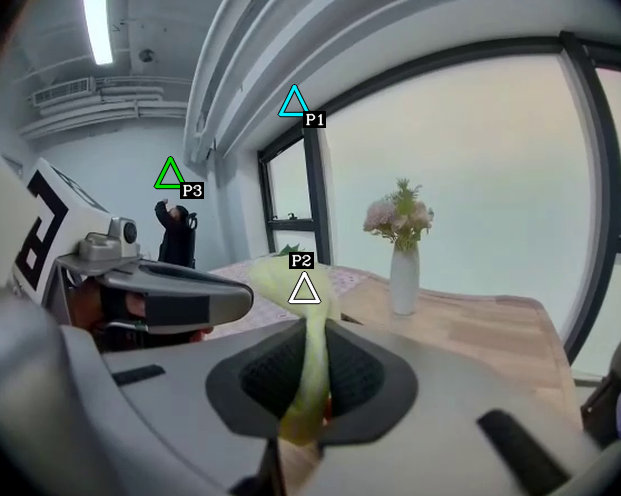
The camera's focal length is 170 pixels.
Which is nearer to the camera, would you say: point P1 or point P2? point P2
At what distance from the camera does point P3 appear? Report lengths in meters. about 1.965 m
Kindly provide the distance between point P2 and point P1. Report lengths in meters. about 1.311 m
